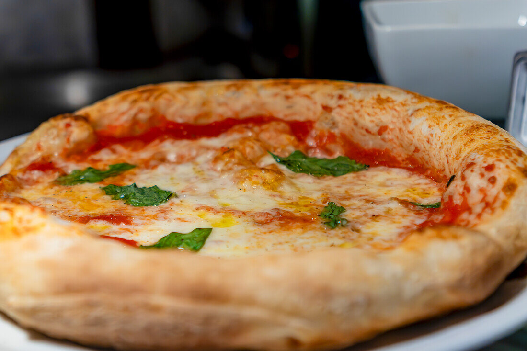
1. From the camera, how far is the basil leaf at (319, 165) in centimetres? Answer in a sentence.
The camera is 45.7cm from the basil leaf at (319, 165).
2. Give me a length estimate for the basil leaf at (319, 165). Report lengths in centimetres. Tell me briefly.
5.3cm, roughly.
